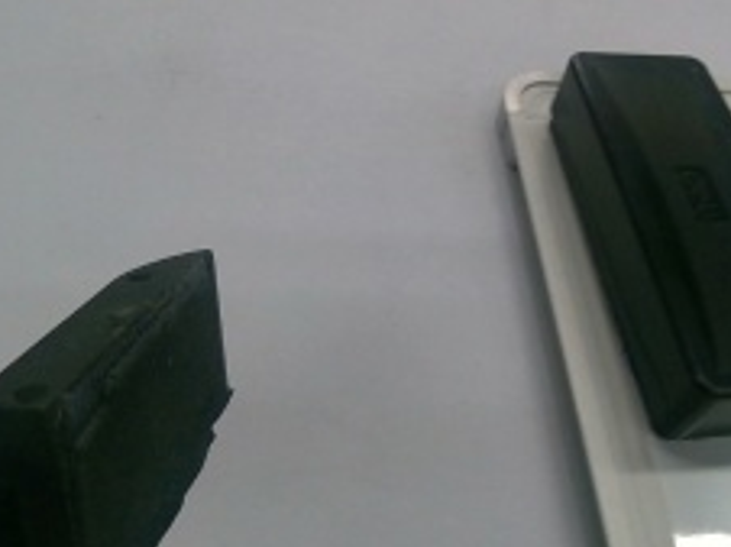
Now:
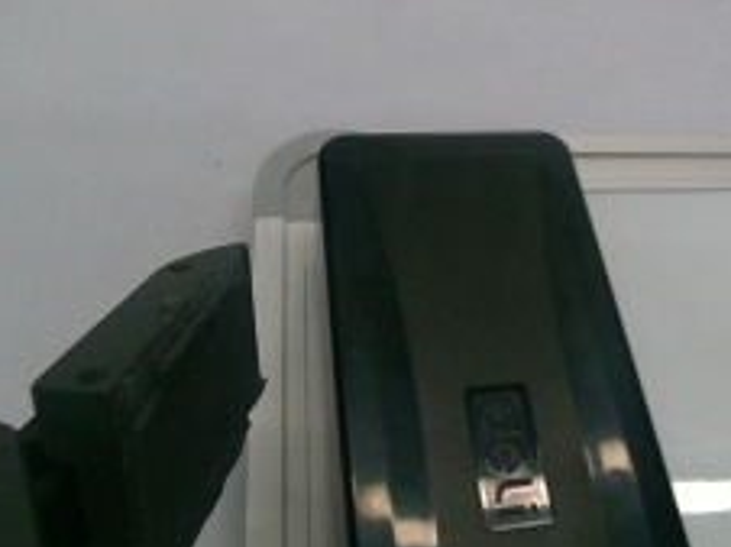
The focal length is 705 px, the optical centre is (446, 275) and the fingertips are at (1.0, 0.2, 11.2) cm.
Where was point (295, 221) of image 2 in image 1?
[531, 117]
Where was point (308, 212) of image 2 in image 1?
[537, 112]
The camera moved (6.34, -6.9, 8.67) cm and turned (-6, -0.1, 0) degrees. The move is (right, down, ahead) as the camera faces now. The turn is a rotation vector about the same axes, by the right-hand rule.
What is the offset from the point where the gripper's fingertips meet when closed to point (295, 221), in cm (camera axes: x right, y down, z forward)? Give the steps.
In image 1: (531, 117)
Lens distortion: small
Corrected for the turn = (531, 117) rotated by (6, 0.1, 0) degrees = (535, 37)
Shift in x = 535 - 295 = 240 px
Pixels from centre = 535 - 446 = 89 px
Depth = (focal length * move right - pixels from centre * move ahead) / shift = (705 * 6.34 - 89 * 8.67) / 240 = (4469.7 - 771.63) / 240 = 3698.07 / 240 = 15.4 cm
Right of the camera = (x - centre x) * depth / focal length = (295 - 446) * 15.4 / 705 = -3.3 cm
Down from the camera = (y - centre y) * depth / focal length = (221 - 275) * 15.4 / 705 = -1.2 cm
Offset = (right, down, depth) - fingertips = (-3.3, -1.2, 15.4) - (1.0, 0.2, 11.2) = (-4.3, -1.4, 4.2) cm
Would closing now pinch that exact spot? no
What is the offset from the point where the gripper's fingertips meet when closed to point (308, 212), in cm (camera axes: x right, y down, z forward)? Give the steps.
In image 1: (537, 112)
Lens distortion: small
Corrected for the turn = (537, 112) rotated by (6, 0.1, 0) degrees = (541, 32)
Shift in x = 541 - 308 = 233 px
Pixels from centre = 541 - 446 = 95 px
Depth = (focal length * move right - pixels from centre * move ahead) / shift = (705 * 6.34 - 95 * 8.67) / 233 = (4469.7 - 823.65) / 233 = 3646.05 / 233 = 15.6 cm
Right of the camera = (x - centre x) * depth / focal length = (308 - 446) * 15.6 / 705 = -3.1 cm
Down from the camera = (y - centre y) * depth / focal length = (212 - 275) * 15.6 / 705 = -1.4 cm
Offset = (right, down, depth) - fingertips = (-3.1, -1.4, 15.6) - (1.0, 0.2, 11.2) = (-4.1, -1.6, 4.4) cm
Would closing now pinch that exact spot? no
